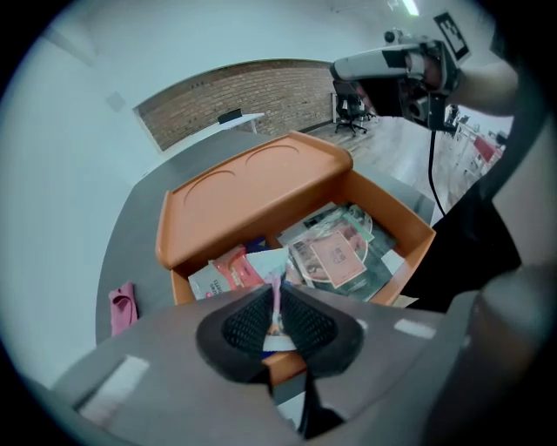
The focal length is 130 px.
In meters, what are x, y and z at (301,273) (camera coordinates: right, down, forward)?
(0.027, 0.053, 0.124)

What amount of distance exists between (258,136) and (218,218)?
0.493 m

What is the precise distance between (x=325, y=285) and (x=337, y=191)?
0.403 feet

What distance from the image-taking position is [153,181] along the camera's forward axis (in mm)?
502

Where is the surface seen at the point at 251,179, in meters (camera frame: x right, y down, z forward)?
(-0.027, -0.049, 0.154)

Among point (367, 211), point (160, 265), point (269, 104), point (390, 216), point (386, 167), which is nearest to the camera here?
point (390, 216)

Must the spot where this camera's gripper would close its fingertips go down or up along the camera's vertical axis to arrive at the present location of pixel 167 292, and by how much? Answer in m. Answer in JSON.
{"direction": "down", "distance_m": 0.057}

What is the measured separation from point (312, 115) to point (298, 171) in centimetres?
269.5

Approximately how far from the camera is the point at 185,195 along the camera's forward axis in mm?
169

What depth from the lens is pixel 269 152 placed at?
0.191 meters

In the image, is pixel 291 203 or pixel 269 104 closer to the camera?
pixel 291 203

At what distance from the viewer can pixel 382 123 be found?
2.091m

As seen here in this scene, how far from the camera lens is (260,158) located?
185 mm

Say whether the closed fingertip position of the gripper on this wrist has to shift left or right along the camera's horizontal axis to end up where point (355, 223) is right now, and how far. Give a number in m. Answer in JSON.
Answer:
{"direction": "right", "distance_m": 0.090}

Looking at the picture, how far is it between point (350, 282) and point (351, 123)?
2.714 meters

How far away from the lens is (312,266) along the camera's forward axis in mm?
126

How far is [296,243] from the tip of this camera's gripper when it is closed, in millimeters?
50

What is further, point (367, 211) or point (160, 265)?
point (160, 265)

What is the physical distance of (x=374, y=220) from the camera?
0.142 meters

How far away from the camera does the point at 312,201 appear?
0.518ft

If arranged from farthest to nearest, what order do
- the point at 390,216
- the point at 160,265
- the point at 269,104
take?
the point at 269,104 → the point at 160,265 → the point at 390,216

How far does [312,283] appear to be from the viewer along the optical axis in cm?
11.5

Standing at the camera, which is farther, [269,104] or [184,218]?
[269,104]

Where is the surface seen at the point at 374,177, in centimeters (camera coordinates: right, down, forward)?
(19.1, -8.2, 20.8)

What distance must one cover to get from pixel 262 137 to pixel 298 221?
450 millimetres

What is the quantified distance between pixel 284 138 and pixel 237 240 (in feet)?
0.634

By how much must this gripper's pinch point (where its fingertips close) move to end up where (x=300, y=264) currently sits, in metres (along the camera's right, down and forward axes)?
(0.019, -0.008, 0.020)
